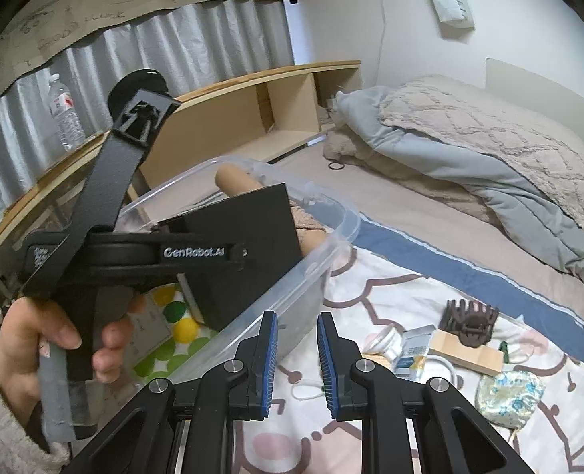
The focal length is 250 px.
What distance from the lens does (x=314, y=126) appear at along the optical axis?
0.881m

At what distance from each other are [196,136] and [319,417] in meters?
0.898

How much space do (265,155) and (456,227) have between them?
0.612 m

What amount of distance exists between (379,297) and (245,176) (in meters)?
0.266

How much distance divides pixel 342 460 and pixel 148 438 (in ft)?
0.884

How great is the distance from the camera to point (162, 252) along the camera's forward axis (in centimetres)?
10.0

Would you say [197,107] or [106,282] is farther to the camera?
[197,107]

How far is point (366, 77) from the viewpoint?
0.916m

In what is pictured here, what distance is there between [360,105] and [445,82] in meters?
0.322

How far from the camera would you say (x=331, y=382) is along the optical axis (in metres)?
0.071

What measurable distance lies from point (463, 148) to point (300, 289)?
53.4cm

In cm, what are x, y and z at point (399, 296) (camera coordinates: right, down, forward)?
(16.3, 8.8, 34.5)

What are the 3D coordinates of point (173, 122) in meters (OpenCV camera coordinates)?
(-0.405, -0.401, 0.723)

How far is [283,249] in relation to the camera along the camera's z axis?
0.218m

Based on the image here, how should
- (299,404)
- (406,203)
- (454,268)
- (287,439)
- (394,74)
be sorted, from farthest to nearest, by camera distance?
(394,74)
(406,203)
(454,268)
(299,404)
(287,439)

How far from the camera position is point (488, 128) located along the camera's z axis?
0.420 meters

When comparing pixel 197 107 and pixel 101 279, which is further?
pixel 197 107

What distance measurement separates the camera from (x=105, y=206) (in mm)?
91

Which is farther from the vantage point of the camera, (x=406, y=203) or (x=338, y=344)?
(x=406, y=203)

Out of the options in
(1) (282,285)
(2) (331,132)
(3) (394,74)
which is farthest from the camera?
(3) (394,74)

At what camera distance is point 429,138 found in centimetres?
51.6

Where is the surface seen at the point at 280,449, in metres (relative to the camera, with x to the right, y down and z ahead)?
(-0.015, 0.252, 0.214)

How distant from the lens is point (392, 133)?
0.573 metres
